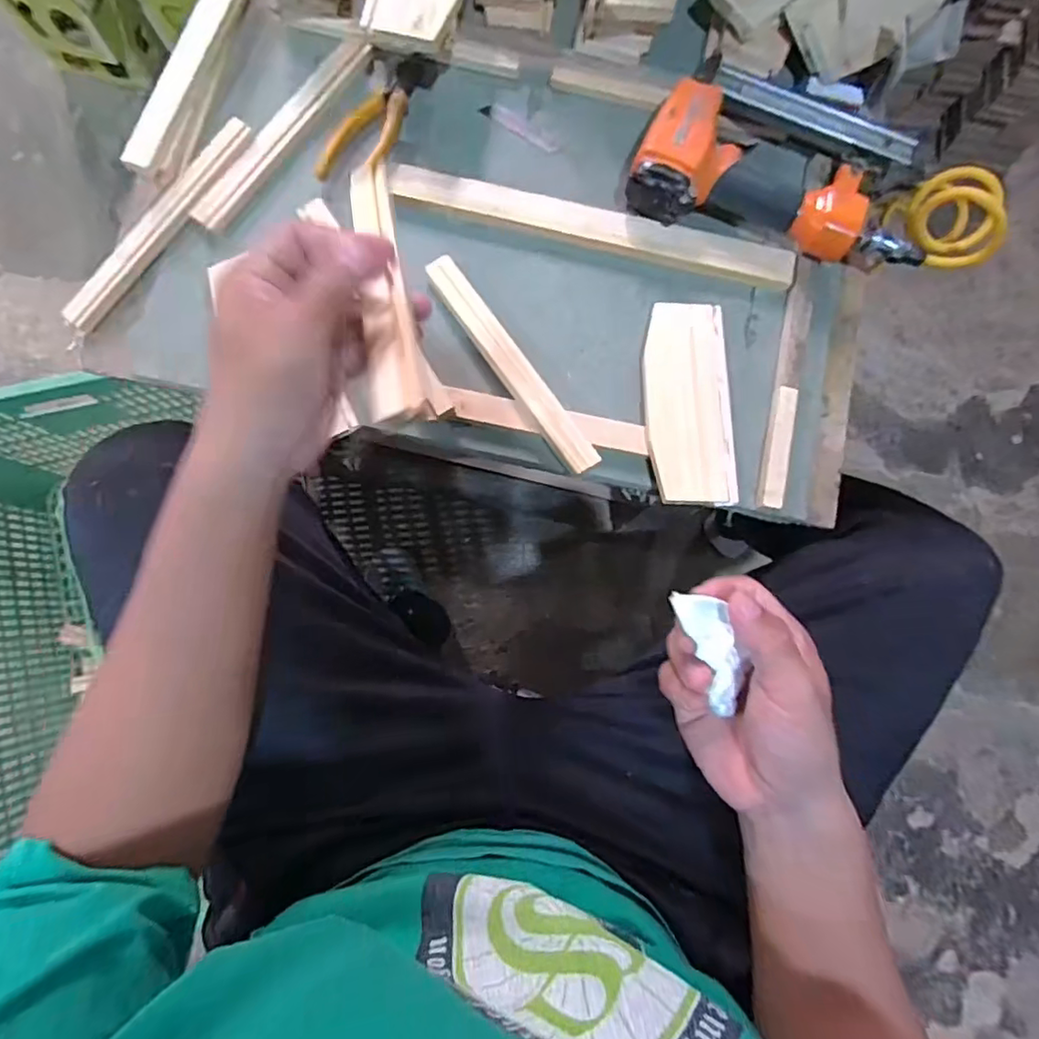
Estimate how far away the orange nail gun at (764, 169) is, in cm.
54.0
